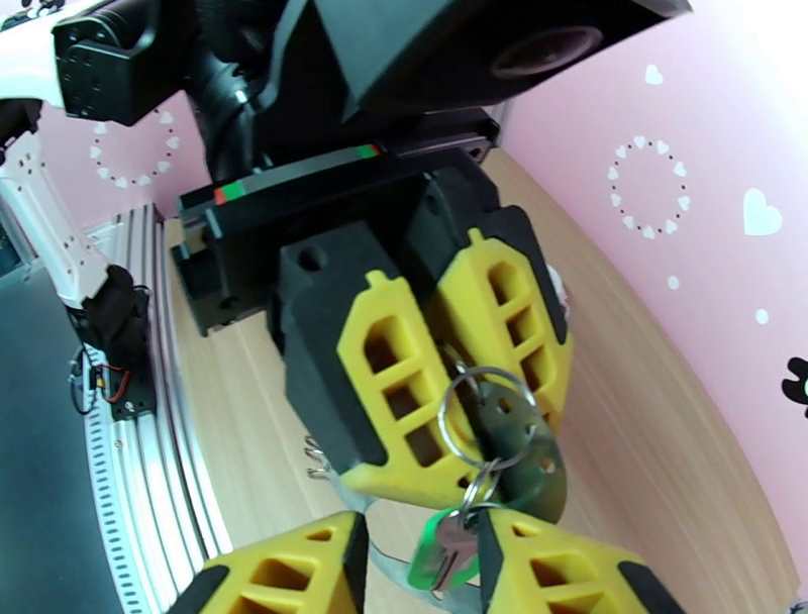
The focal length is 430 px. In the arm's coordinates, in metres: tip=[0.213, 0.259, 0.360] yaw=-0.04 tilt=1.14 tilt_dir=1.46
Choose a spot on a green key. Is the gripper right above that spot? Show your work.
Green key: pixel (444, 550)
Going straight down, the gripper lands at: (429, 529)
Error right in the picture ≈ 0.006 m
Error up in the picture ≈ -0.005 m
Picture right, in the arm's axes = (cos(yaw), sin(yaw)) = (cos(-0.04), sin(-0.04)) = (0.999, -0.040)
Picture up, in the arm's axes = (-sin(yaw), cos(yaw)) = (0.040, 0.999)
Move = error right * picture right + error up * picture up = 0.006 * (0.999, -0.040) + (-0.005) * (0.040, 0.999) = (0.006, -0.005) m
Target = tip + move = (0.213, 0.259) + (0.006, -0.005) = (0.219, 0.254) m
Length of the move = sqrt(0.006^2 + (-0.005)^2) = 0.008 m
Lined up (within 0.02 m)? 0.008 < 0.02, so yes
